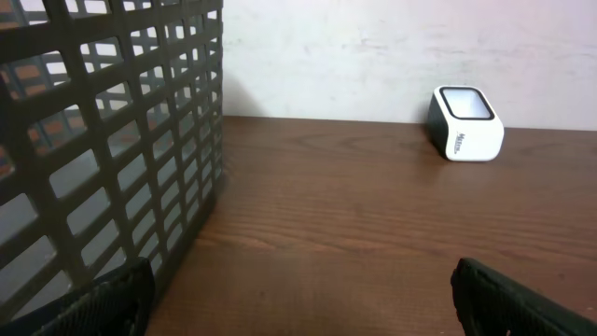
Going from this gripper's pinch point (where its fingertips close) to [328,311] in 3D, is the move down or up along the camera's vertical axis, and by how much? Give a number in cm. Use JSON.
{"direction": "down", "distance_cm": 9.1}

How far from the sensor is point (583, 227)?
1.179 ft

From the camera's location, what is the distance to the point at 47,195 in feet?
0.419

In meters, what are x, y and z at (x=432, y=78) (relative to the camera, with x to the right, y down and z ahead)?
(0.246, -0.169, 0.566)

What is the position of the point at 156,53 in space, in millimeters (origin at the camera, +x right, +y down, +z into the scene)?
(-93, -74, 193)

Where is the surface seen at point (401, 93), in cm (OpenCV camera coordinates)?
(19.5, -14.5, 58.6)

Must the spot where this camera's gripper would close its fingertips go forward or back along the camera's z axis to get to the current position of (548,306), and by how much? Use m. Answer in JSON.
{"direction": "back", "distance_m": 0.031}

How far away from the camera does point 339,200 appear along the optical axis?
1.315 ft

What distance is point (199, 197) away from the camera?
0.313 meters

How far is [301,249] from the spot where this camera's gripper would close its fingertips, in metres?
0.237

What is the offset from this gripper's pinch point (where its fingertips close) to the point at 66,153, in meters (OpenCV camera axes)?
(-0.104, -0.041, 0.039)

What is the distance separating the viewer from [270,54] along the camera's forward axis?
22.32 inches

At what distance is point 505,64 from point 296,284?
54.2cm

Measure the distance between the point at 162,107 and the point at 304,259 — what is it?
0.648ft

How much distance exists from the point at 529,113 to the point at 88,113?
0.711 m

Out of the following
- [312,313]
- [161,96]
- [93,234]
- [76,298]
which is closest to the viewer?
[76,298]

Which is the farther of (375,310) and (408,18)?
(408,18)

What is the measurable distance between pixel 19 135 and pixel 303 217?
28.8 centimetres

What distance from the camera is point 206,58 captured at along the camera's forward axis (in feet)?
0.910

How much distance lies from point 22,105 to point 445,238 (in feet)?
1.205

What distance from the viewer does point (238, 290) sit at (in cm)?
28.1

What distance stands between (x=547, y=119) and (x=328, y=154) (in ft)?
1.488

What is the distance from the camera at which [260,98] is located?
61.3 cm

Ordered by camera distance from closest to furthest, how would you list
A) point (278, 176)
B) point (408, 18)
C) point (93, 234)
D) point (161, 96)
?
1. point (93, 234)
2. point (161, 96)
3. point (278, 176)
4. point (408, 18)

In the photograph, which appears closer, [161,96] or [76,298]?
[76,298]

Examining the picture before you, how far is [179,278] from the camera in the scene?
29.2cm

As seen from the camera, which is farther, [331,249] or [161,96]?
[331,249]
